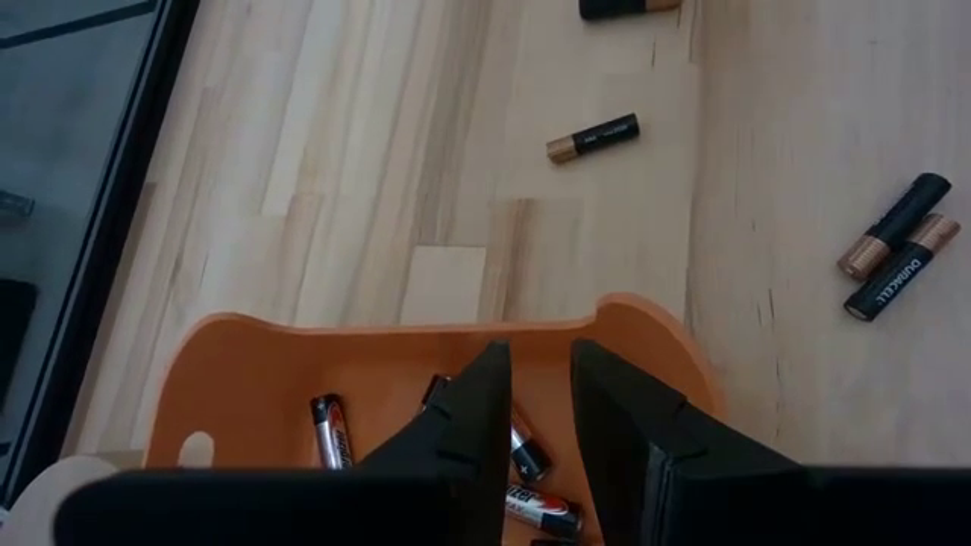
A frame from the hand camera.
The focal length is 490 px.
[request] Retreating from the battery near (325,404): gripper down or up in the image?
[reply] Up.
[request] Hey, how would you shift the battery near (325,404) so it ends up where the orange tray near (251,370) is? Use the camera's left/right, up/down and forward/back. No need to be exact.
[reply] Left: 1 inch, up: 1 inch, back: 1 inch.
